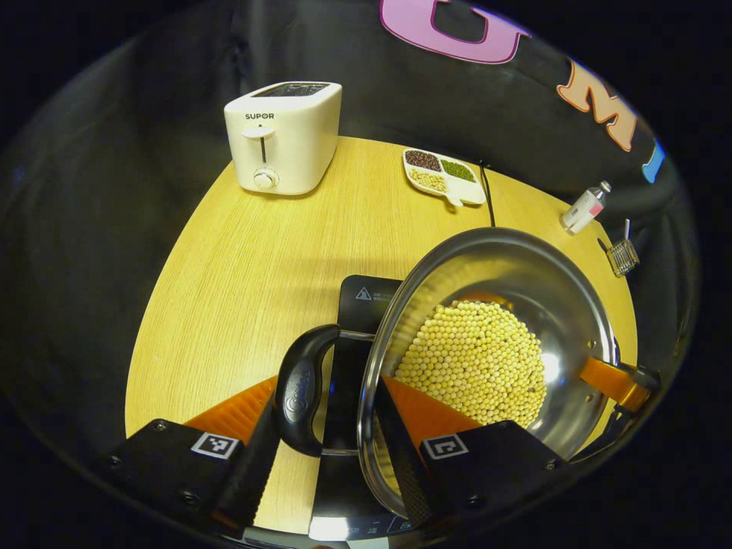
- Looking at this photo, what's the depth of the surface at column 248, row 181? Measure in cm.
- 27.5 centimetres
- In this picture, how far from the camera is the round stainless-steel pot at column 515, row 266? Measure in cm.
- 18.6 centimetres
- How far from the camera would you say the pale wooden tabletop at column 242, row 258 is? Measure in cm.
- 24.9 centimetres
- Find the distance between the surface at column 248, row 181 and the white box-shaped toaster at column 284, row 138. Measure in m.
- 0.093 metres
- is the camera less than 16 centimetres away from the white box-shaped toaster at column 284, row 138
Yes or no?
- no
